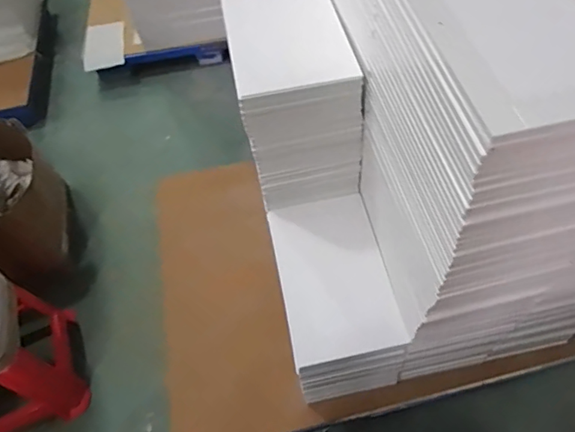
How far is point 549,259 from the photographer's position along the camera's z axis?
84.8 cm

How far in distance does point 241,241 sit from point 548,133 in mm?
1305

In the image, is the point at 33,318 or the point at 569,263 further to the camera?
the point at 33,318

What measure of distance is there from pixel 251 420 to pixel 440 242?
832 millimetres

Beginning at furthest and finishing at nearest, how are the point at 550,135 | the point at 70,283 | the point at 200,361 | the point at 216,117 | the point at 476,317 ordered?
1. the point at 216,117
2. the point at 70,283
3. the point at 200,361
4. the point at 476,317
5. the point at 550,135

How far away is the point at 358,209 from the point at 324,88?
0.400 metres

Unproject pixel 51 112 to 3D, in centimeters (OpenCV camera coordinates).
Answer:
(-118.4, -52.4, 245.7)

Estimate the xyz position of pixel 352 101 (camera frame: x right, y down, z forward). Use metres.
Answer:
(0.145, -0.253, 1.042)

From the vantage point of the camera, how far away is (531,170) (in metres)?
0.603

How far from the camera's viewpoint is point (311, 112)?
1051mm

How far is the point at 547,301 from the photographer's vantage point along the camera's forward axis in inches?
42.40

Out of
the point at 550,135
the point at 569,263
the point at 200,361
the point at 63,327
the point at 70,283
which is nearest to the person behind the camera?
the point at 550,135

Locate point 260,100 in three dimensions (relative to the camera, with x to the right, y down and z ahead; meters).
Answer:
(-0.055, -0.242, 0.997)

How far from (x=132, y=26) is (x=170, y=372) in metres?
1.804

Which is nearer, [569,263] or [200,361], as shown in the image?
[569,263]

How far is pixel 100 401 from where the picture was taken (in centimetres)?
168.6

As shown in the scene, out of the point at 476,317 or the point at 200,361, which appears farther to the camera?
the point at 200,361

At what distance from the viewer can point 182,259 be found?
184.7cm

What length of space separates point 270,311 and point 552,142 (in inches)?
41.93

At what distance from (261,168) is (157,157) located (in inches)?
52.23

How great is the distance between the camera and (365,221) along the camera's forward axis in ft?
4.201

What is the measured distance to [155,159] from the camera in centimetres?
236.0

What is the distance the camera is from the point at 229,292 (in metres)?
1.628
